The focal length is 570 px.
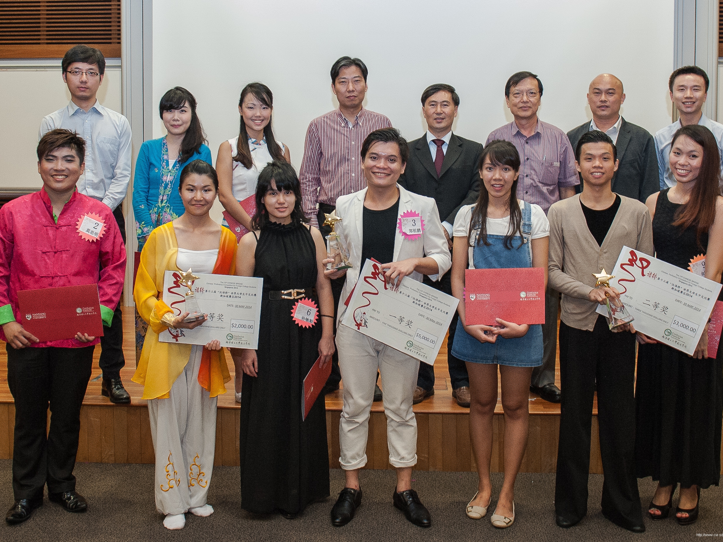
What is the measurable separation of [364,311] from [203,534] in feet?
3.64

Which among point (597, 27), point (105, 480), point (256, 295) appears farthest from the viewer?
point (597, 27)

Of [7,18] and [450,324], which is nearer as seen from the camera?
[450,324]

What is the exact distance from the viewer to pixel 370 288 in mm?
2307

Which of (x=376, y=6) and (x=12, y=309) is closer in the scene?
(x=12, y=309)

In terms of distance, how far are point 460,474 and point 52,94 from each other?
17.1ft

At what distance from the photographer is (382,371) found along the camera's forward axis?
2.43 m

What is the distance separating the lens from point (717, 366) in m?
2.32

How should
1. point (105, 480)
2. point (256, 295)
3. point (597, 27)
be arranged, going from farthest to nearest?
point (597, 27) → point (105, 480) → point (256, 295)

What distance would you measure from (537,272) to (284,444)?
126 centimetres

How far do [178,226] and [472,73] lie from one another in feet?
11.6

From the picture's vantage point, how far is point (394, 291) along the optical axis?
2.31 metres

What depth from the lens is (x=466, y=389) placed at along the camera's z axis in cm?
304

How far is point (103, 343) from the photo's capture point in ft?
9.94

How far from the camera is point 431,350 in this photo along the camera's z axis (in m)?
2.33

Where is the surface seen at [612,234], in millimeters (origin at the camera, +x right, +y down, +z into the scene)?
(987, -144, 2255)

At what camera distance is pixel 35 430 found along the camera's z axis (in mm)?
2414

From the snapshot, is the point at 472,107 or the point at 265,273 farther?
the point at 472,107

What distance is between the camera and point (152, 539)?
2.29 metres

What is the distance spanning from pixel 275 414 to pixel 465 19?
3991mm

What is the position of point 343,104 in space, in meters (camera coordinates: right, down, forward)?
(-0.10, -0.94, 3.22)

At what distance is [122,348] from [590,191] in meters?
3.02

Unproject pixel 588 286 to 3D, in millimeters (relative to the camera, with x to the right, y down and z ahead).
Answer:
(887, 62, 2243)
